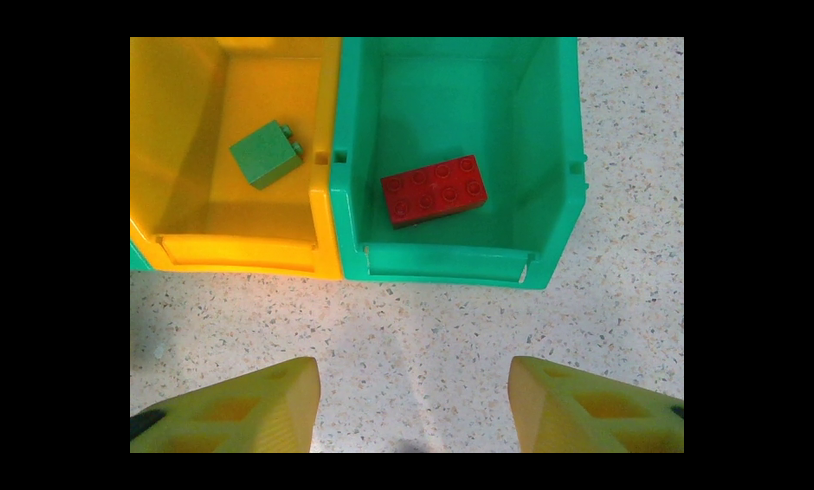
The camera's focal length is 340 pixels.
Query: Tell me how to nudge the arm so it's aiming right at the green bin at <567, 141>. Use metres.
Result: Adjust 0.075 m to the right and 0.047 m up.
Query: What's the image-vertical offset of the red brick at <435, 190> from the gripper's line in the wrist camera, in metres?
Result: The red brick at <435, 190> is 0.009 m up.
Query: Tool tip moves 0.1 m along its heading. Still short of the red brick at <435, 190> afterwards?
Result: Yes.
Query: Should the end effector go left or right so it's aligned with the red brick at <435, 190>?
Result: Right, that's it.
